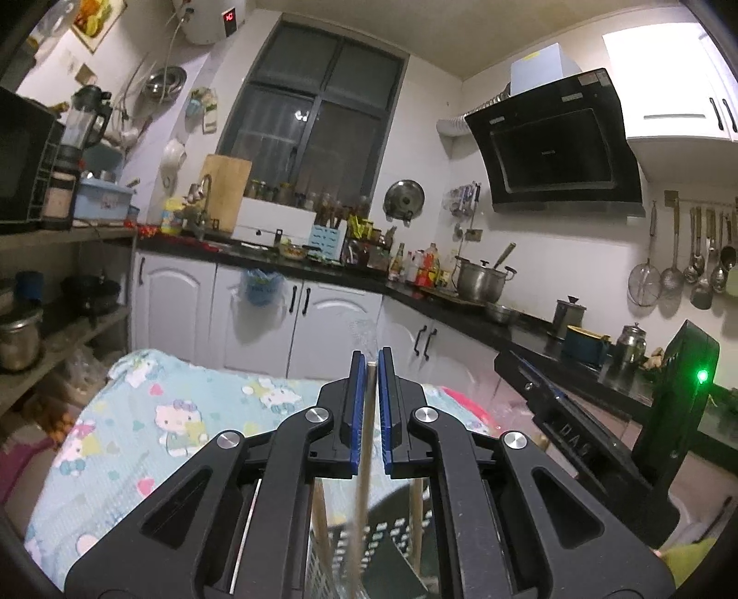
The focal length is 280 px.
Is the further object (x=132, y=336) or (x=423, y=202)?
(x=423, y=202)

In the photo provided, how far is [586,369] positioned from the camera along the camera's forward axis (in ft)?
1.671

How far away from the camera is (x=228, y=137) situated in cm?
155.8

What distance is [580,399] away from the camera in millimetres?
456

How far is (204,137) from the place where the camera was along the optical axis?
1407 millimetres

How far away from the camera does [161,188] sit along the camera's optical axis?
1252 mm

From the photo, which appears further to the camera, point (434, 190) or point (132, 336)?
point (434, 190)

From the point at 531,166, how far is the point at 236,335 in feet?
5.326

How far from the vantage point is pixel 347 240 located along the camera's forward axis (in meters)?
1.862

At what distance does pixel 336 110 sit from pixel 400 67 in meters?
0.736

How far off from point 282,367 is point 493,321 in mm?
1000

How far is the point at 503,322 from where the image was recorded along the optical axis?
35.90 inches

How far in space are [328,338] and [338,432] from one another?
1341mm

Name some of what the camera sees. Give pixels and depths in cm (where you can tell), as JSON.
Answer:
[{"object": "light blue cartoon-cat cloth", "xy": [152, 424], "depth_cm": 29.1}, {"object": "black perforated holder", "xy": [392, 530], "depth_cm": 16.4}, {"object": "thin upright chopstick", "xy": [365, 461]}]

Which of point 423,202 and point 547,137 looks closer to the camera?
point 547,137

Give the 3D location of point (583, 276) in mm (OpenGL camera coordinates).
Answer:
(926, 74, -968)

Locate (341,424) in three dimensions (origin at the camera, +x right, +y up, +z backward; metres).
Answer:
(-0.007, -0.036, -0.072)

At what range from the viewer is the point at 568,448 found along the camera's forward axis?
9.4 centimetres
